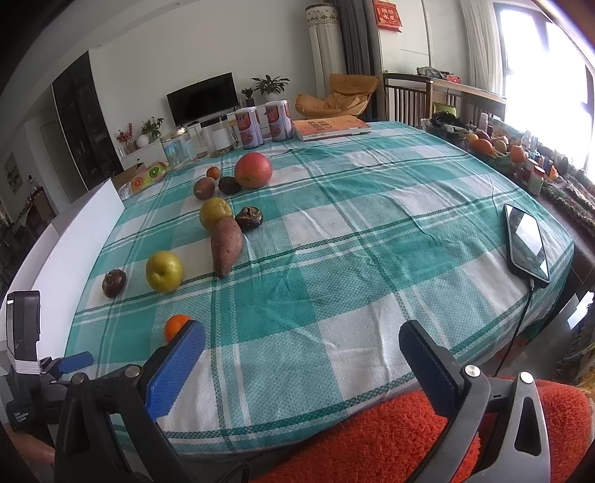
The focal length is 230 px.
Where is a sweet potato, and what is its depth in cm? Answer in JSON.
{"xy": [226, 237], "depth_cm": 25.3}
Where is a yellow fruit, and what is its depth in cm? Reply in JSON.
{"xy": [215, 208], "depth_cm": 29.2}
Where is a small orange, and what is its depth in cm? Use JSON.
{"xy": [176, 321], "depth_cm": 18.5}
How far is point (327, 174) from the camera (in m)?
0.399
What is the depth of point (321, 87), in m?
2.242
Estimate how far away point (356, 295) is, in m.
0.212
